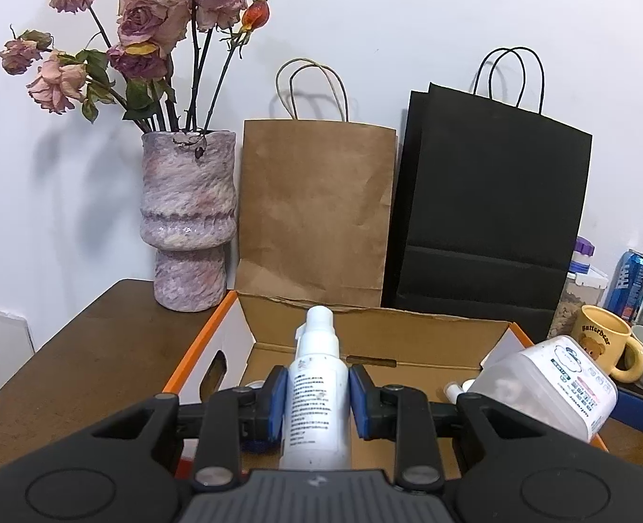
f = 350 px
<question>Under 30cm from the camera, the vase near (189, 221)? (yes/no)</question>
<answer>No</answer>
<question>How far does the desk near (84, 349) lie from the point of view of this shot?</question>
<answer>Roughly 34.6cm.</answer>
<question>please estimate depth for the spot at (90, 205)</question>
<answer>The depth is 53.3cm.</answer>
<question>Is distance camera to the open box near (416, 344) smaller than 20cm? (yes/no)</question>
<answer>No</answer>
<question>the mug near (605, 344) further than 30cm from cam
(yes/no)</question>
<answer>Yes</answer>
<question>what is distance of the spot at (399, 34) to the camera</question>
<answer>I'd say 43.6cm.</answer>
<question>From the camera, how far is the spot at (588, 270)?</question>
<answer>It's about 43.9cm away.</answer>
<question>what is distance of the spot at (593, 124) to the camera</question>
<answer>Its depth is about 45.5cm.</answer>
